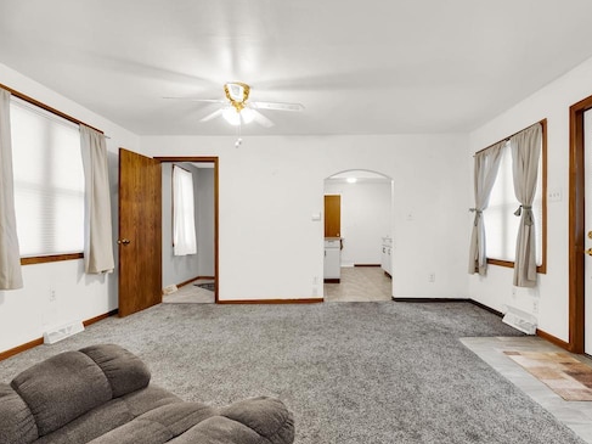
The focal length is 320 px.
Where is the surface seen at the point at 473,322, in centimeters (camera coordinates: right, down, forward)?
(209, 118, 362)

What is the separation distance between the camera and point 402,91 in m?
3.34

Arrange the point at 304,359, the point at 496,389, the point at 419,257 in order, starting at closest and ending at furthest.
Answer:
the point at 496,389 < the point at 304,359 < the point at 419,257

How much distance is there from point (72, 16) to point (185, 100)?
4.14 feet

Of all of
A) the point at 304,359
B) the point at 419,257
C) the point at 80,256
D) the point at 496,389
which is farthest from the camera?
the point at 419,257

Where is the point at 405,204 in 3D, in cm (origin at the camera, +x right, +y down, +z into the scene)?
(168, -25, 484)

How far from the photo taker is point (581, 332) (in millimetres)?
2660

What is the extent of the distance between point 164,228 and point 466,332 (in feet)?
17.0

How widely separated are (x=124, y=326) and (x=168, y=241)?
2.54 m

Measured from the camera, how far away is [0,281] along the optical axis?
279 centimetres

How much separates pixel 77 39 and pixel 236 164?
2.56 metres

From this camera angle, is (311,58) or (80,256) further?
(80,256)

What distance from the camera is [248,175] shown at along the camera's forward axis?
4986 mm

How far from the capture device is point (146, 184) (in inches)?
186

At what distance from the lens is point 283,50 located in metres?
2.62

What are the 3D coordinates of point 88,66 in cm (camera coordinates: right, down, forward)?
(-179, -134, 301)

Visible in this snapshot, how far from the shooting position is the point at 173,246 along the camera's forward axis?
6.29 meters

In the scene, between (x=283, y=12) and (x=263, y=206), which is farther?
(x=263, y=206)

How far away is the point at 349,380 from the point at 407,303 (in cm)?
270

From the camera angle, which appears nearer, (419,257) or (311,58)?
(311,58)

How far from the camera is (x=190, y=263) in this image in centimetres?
708

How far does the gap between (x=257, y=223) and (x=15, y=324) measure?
2854 mm

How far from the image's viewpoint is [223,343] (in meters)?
3.17
